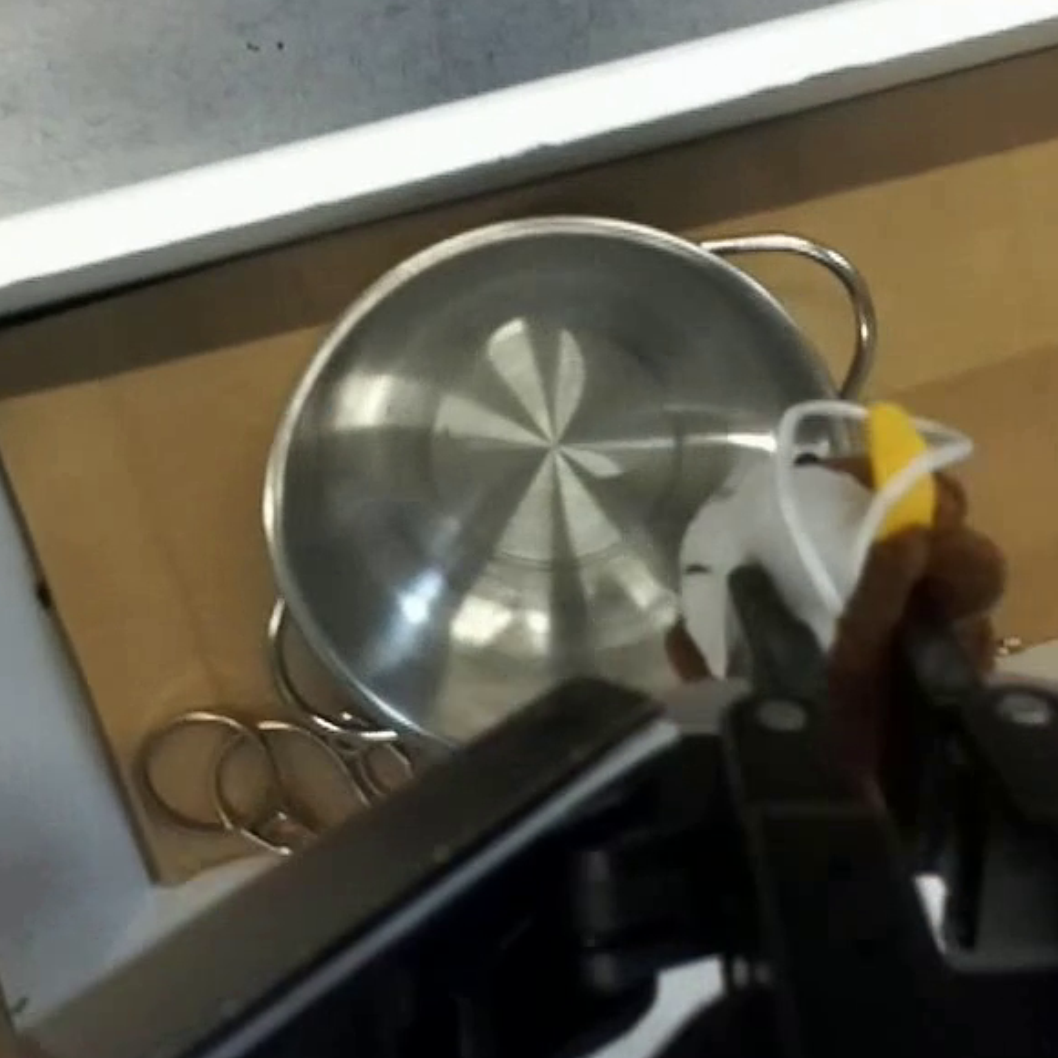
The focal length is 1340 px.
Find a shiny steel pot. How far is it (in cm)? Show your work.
Location: (546, 385)
Opposite edges: (366, 716), (675, 236)
Apparent span = √((675 − 366)² + (716 − 236)²) = 571 px
Physical span ≈ 11.7 cm
Distance from the camera = focal length × physical span ÷ apparent span = 1340 × 11.7 ÷ 571 = 27.5 cm
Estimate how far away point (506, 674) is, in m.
0.30
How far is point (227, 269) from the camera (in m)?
0.31
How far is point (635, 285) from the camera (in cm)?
27.1
